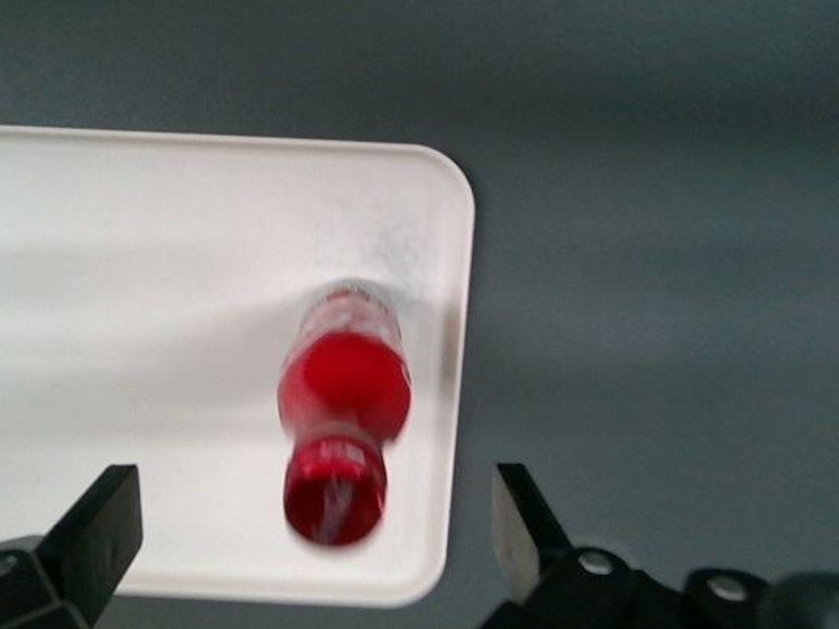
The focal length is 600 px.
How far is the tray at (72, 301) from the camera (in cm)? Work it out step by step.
Physical size ~ 27.1 cm
Edges: (138, 591), (159, 134)
Apparent size = sqrt((159 - 138)**2 + (591 - 134)**2) = 457 px
Depth = focal length * physical size / apparent size = 600 * 27.1 / 457 = 35.6 cm
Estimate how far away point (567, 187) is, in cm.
32.1
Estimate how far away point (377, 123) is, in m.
0.32
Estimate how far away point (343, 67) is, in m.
0.31
